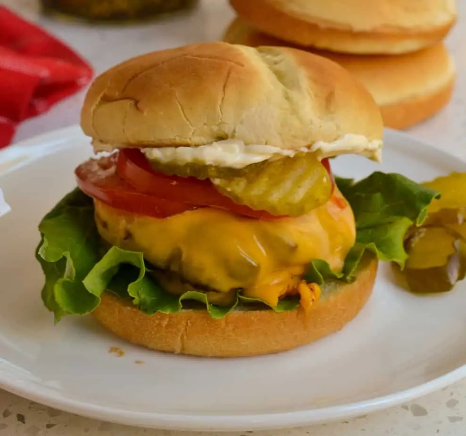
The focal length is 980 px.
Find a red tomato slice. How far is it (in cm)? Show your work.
Position in the image: (177, 185)
Opposite edges: (118, 164), (276, 218)
Size in pixels = √((276 - 118)² + (218 - 164)²) = 167 px
Physical size ≈ 6.1 cm
Distance = focal length × physical size / size in pixels = 980 × 6.1 / 167 = 35.8 cm
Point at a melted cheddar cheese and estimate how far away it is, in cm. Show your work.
Position in the image: (234, 247)
Opposite edges: (100, 233), (347, 250)
Size in pixels = √((347 - 100)² + (250 - 233)²) = 248 px
Physical size ≈ 9.0 cm
Distance = focal length × physical size / size in pixels = 980 × 9.0 / 248 = 35.6 cm
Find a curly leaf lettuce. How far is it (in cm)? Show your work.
Position in the image: (135, 277)
Opposite edges: (44, 272), (423, 218)
Size in pixels = √((423 - 44)² + (272 - 218)²) = 383 px
Physical size ≈ 14.7 cm
Distance = focal length × physical size / size in pixels = 980 × 14.7 / 383 = 37.6 cm
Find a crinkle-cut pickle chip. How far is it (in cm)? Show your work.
Position in the image: (279, 186)
Opposite edges: (216, 188), (330, 183)
Size in pixels = √((330 - 216)² + (188 - 183)²) = 114 px
Physical size ≈ 4.1 cm
Distance = focal length × physical size / size in pixels = 980 × 4.1 / 114 = 35.2 cm
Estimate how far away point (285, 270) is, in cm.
36.0
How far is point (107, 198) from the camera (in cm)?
36.9
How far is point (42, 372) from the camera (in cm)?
34.2
